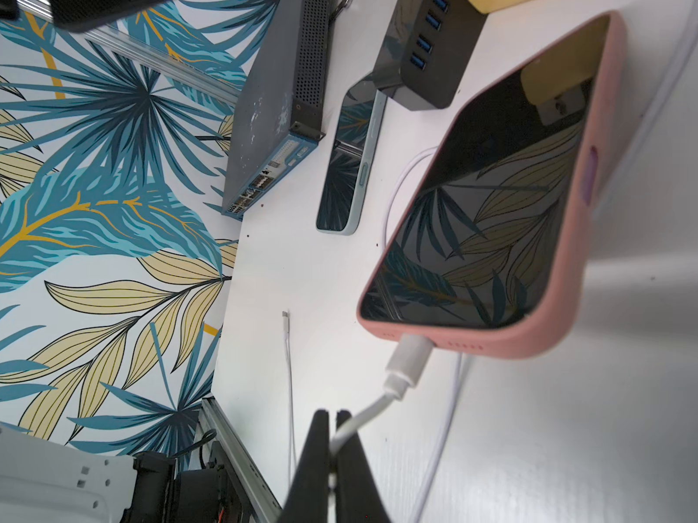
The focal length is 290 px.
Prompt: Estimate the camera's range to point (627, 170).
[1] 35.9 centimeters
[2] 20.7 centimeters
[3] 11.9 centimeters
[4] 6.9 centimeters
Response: [3]

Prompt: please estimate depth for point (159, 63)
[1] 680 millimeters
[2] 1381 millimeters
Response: [1]

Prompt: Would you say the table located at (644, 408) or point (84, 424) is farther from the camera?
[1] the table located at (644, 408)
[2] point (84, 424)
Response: [2]

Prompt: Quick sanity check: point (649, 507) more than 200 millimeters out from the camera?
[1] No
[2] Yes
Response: [1]

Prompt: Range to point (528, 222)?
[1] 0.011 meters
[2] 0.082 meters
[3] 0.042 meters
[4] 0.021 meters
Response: [2]

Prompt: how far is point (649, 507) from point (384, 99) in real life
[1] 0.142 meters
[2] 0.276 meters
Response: [2]

